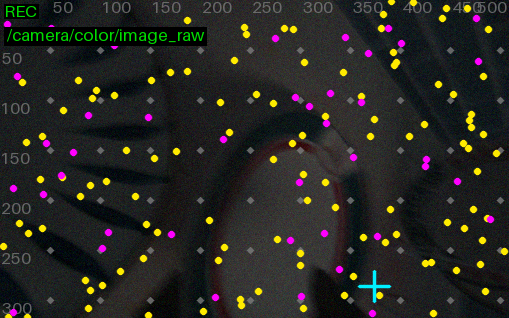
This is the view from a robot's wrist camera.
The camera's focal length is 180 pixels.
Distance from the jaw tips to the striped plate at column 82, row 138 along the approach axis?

3.5 cm or so.

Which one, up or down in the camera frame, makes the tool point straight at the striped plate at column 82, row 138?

Needs to go up.

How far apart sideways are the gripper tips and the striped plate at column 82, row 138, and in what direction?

For the striped plate at column 82, row 138: 8.9 cm to the left.

